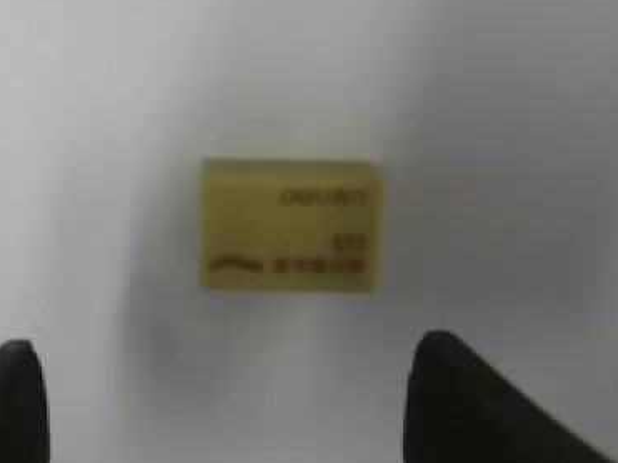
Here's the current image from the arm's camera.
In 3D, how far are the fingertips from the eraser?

3.1 cm

